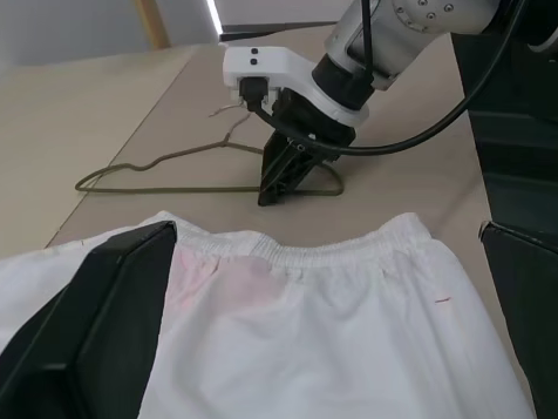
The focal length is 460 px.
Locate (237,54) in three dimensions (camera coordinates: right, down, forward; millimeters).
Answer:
(-31, -116, 344)

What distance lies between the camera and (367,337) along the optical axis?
279 mm

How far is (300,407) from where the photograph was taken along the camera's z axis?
25.4 cm

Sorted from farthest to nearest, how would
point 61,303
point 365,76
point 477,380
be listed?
point 365,76 → point 477,380 → point 61,303

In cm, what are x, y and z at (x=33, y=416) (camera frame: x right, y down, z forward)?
(-3.2, 2.7, 5.9)

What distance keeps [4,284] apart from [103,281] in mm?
377

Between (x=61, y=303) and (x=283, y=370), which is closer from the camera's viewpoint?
(x=61, y=303)

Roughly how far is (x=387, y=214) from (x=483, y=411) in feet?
0.553

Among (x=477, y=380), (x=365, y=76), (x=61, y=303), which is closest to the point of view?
(x=61, y=303)

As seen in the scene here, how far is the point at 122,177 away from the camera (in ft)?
1.624

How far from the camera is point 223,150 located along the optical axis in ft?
1.606

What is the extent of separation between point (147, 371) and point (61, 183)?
1.605ft

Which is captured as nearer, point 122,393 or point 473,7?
point 122,393

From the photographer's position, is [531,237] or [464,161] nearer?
[531,237]

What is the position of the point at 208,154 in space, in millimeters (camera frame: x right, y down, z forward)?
(-75, -59, 490)

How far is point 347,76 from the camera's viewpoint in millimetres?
344

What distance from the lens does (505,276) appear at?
93 mm

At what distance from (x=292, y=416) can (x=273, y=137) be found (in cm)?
22.5

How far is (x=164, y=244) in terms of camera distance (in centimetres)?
9.6

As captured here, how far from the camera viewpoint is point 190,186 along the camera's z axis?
17.78 inches

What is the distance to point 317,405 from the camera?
25.4 centimetres

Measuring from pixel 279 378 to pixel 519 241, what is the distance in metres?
0.209

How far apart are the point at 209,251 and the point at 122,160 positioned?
0.223m
